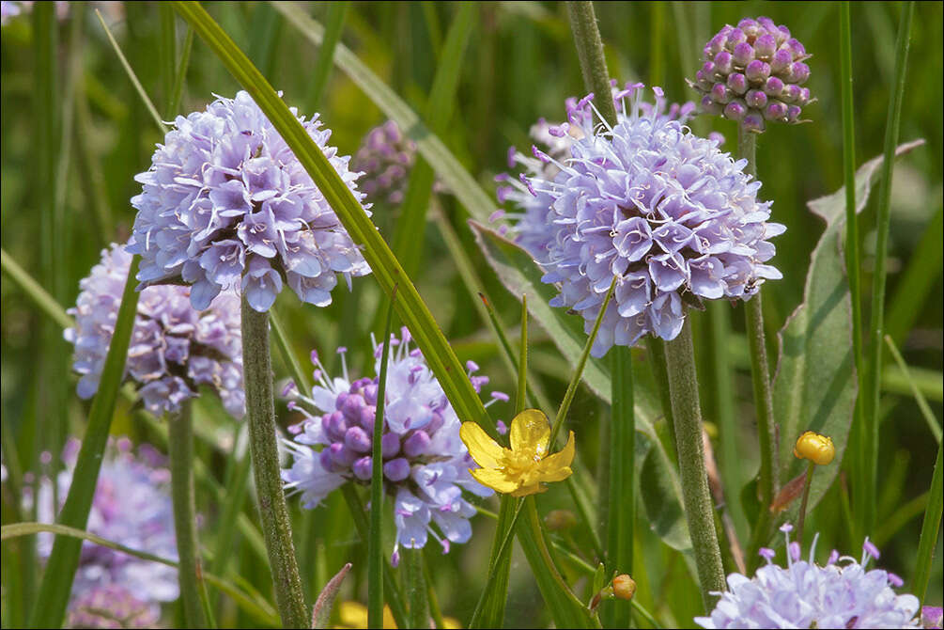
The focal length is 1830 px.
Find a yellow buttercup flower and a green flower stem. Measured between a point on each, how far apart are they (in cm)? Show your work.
Yellow buttercup flower: pixel (519, 457), depth ≈ 18.3 cm
Green flower stem: pixel (760, 376), depth ≈ 22.0 cm
Gap in the image plane ≈ 3.1 cm
Depth gap = 22.0 - 18.3 = 3.7 cm
Straight-line distance = sqrt(gap in the image plane^2 + depth gap^2) = sqrt(3.1^2 + 3.7^2) = 4.8 cm
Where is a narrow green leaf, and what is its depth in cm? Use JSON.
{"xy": [819, 345], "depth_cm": 24.0}
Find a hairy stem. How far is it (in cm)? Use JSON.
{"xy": [694, 463], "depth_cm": 19.2}
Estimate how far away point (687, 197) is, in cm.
18.9
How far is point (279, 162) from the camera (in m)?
0.193
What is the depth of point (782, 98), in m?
0.217
